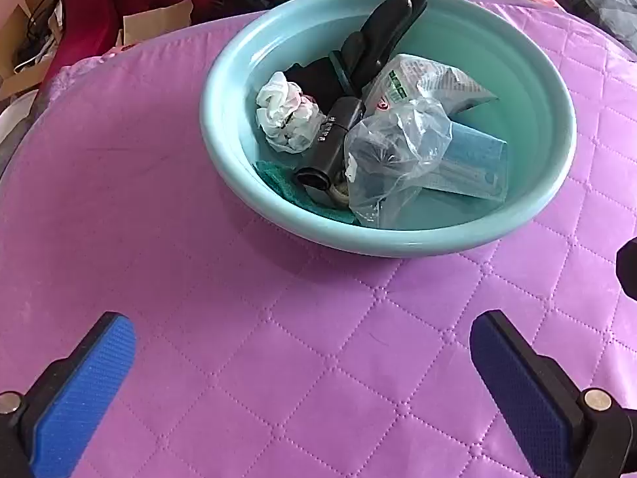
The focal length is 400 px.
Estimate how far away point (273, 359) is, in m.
0.27
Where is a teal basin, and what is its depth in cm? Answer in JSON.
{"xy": [535, 112], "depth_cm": 26.5}
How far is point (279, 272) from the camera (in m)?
0.30
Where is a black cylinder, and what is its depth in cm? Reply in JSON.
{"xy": [329, 145], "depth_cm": 28.2}
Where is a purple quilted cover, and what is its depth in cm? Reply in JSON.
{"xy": [294, 401], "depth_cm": 24.8}
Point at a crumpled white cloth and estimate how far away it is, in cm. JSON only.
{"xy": [283, 112], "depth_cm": 31.7}
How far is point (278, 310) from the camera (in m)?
0.28
